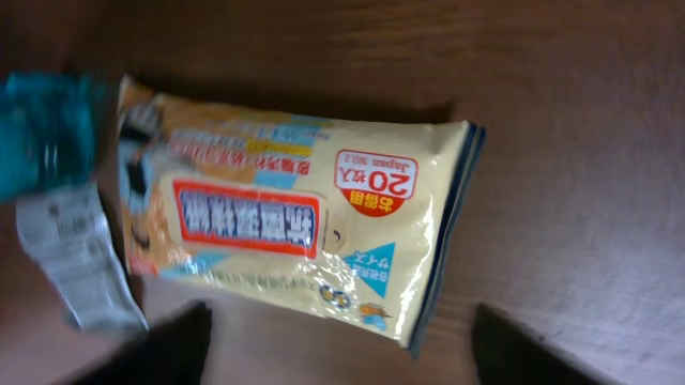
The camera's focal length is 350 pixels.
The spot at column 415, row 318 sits 18.7 centimetres from the camera.
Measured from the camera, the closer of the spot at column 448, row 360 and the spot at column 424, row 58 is the spot at column 424, row 58.
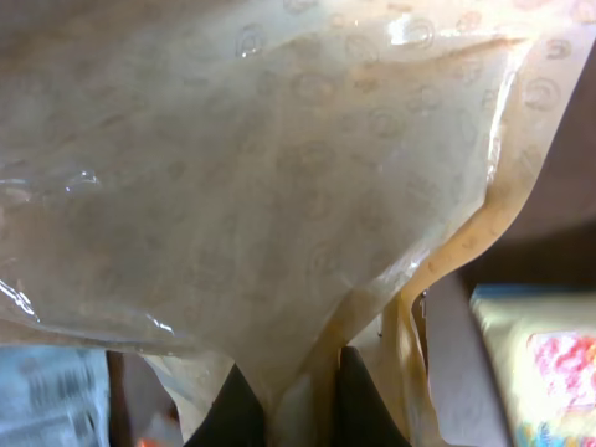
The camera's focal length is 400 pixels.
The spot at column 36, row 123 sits 23.3 centimetres from the camera.
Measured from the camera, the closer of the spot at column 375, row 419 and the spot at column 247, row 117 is the spot at column 375, row 419.
